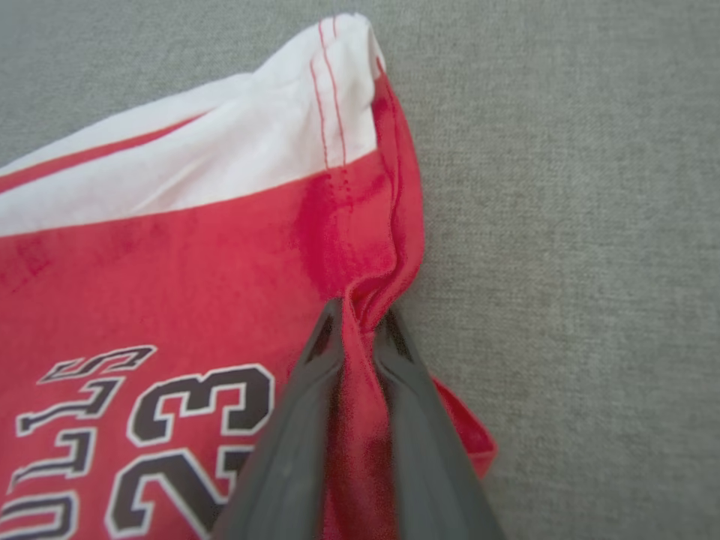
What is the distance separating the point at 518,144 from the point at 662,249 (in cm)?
4.7

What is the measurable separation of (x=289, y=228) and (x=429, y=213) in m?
0.041

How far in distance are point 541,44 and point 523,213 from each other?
2.33 inches

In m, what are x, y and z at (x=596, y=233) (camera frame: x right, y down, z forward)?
(0.062, -0.010, 0.094)

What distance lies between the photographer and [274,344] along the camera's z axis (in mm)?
98

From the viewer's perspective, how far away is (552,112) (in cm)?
10.8

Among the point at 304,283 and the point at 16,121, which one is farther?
the point at 16,121

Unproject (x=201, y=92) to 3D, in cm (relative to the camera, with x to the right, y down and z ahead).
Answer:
(-5.3, -6.0, 13.0)

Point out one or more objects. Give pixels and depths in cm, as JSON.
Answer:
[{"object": "garment", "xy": [118, 262], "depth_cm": 11.8}]

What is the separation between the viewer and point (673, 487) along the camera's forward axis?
74 millimetres

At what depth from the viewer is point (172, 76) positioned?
153mm

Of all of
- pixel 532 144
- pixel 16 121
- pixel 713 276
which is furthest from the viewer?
pixel 16 121

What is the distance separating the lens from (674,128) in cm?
9.8

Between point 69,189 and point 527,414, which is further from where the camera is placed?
point 69,189

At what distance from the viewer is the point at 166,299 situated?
0.367 feet

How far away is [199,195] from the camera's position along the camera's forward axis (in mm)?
118

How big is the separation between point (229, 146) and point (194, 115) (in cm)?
2.0

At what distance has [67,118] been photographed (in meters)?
0.160
